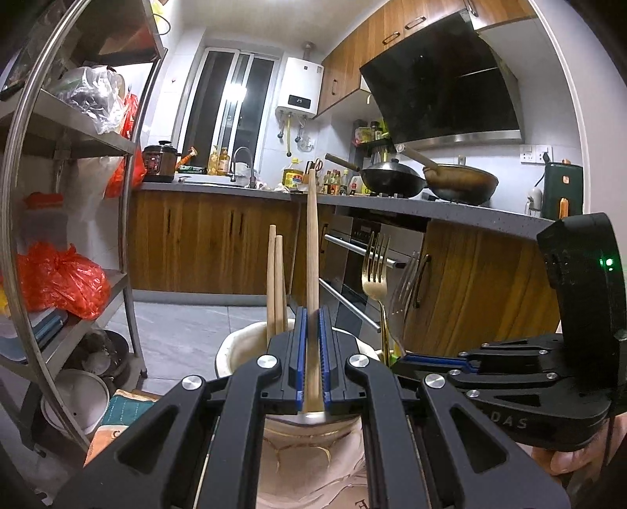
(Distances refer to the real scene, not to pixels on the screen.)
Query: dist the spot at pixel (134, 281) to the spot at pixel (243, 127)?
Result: 159.4 cm
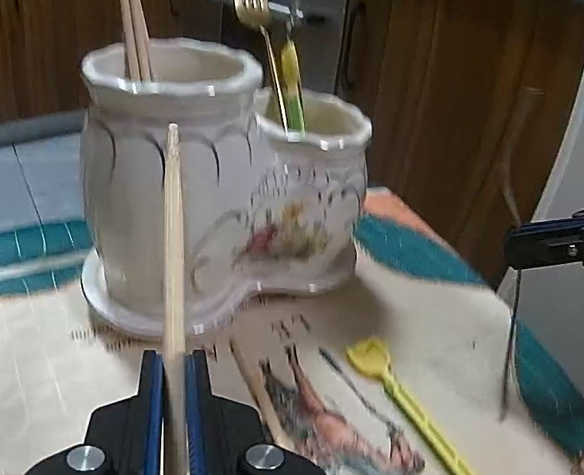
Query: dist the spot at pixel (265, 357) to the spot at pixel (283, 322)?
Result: 3.3 cm
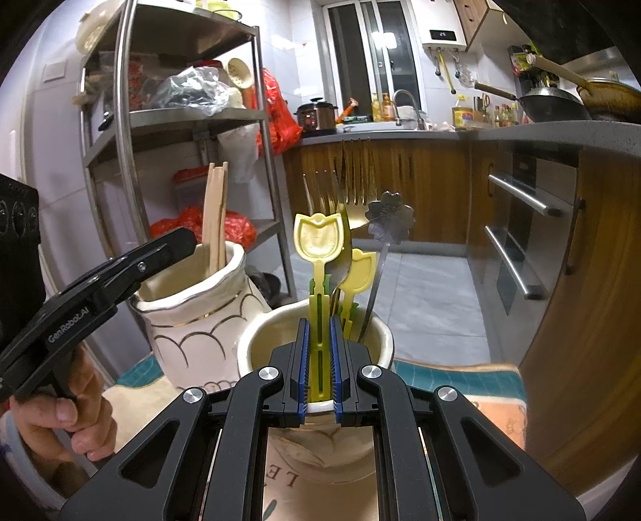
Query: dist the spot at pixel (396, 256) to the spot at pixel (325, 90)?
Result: 143.7 cm
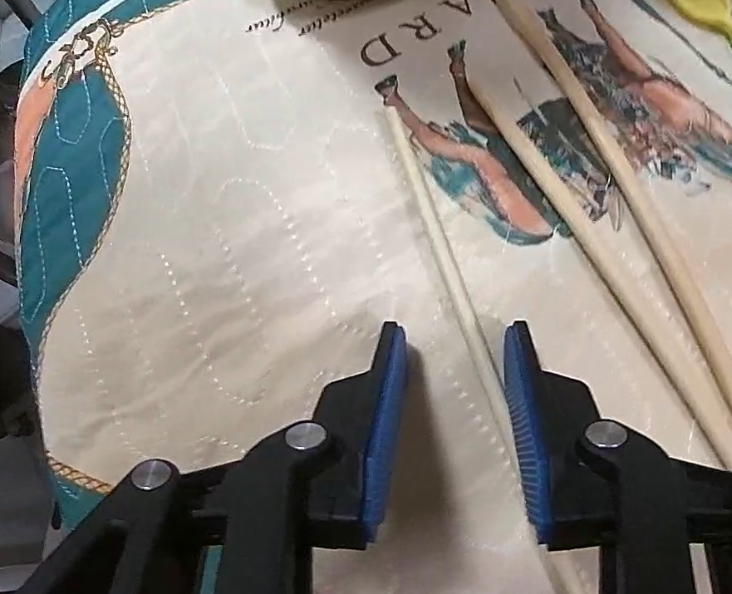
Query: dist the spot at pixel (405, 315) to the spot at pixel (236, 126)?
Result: 8.8 cm
